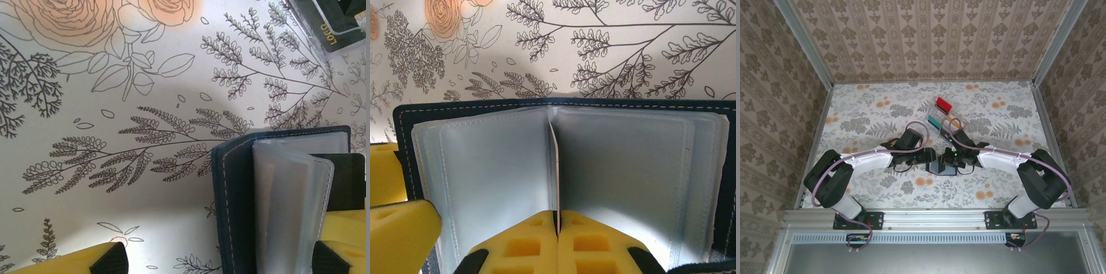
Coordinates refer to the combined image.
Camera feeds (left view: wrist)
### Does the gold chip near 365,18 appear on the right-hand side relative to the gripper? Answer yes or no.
Yes

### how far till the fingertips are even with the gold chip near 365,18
9.4 cm

